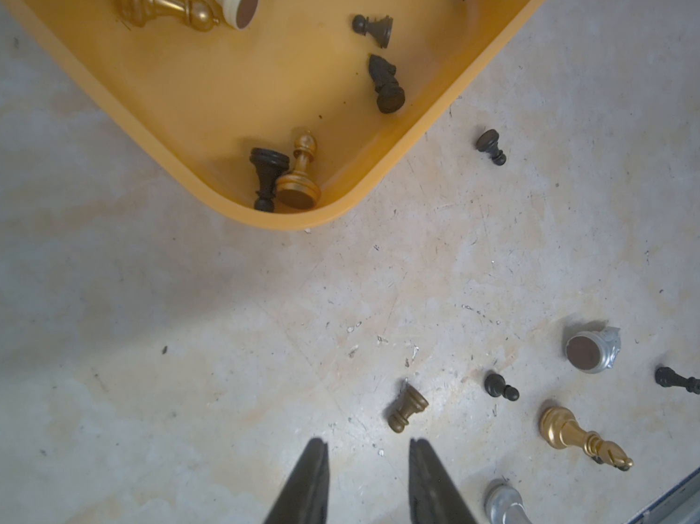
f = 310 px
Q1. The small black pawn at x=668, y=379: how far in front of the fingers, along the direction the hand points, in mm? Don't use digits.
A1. one hundred thirty-nine millimetres

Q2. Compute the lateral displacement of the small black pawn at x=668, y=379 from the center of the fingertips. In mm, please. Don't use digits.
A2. right two hundred seventy-one millimetres

